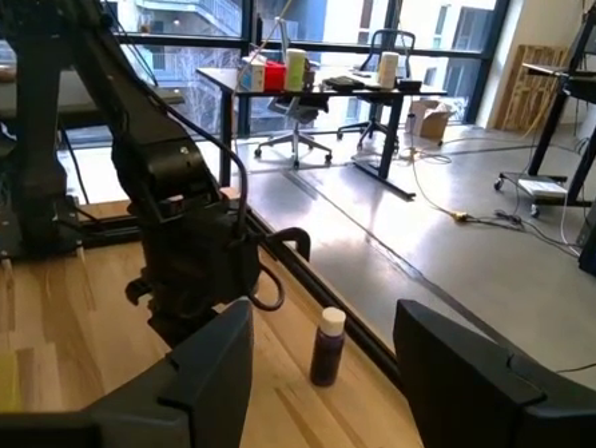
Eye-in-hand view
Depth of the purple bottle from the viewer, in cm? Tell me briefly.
48.7 centimeters, roughly.
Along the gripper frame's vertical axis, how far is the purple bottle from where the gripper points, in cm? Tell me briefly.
Looks like 21.4 centimeters down.
